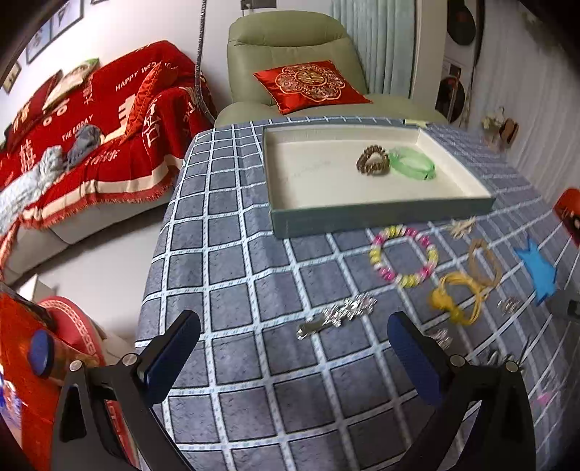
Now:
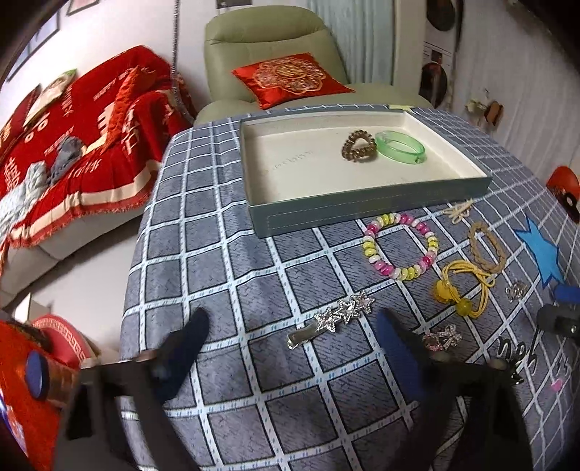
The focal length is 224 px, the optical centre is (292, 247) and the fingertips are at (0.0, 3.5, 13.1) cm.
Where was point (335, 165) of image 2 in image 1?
[350, 177]
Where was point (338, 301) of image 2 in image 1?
[344, 300]
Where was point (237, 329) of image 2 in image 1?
[253, 319]
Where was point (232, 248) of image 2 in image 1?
[252, 246]
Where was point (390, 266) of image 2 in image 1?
[392, 273]
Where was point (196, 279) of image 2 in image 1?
[217, 272]
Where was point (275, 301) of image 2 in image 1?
[288, 296]
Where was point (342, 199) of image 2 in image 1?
[354, 210]
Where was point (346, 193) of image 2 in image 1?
[358, 205]
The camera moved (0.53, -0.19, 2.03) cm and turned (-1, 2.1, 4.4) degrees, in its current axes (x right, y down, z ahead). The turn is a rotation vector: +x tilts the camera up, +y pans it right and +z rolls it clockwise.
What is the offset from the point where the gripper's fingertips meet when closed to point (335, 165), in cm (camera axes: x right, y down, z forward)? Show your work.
Same point in image 1: (350, 177)
Lens distortion: small
With the camera's turn undone = (350, 177) rotated by (1, -2.1, -4.4) degrees = (336, 169)
Disparity in y = 169 - 165 = 4 px, too small to triangulate
Estimated depth: about 23.8 cm
Right of the camera: about 4.9 cm
Down from the camera: about -9.3 cm
From the fingertips = (right, down, depth) - fingertips = (4.9, -9.3, 23.8) - (0.0, 3.5, 13.1) = (4.9, -12.8, 10.7) cm
Between the fingers? no
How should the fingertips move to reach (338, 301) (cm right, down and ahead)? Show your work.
Same point in image 1: (344, 300)
Lens distortion: small
With the camera's turn undone = (344, 300) rotated by (1, -2.1, -4.4) degrees = (339, 292)
Disparity in y = 292 - 301 = -9 px, too small to triangulate
Estimated depth: about 14.4 cm
Right of the camera: about 3.1 cm
Down from the camera: about 3.6 cm
From the fingertips = (right, down, depth) - fingertips = (3.1, 3.6, 14.4) - (0.0, 3.5, 13.1) = (3.1, 0.1, 1.3) cm
Between the fingers? maybe
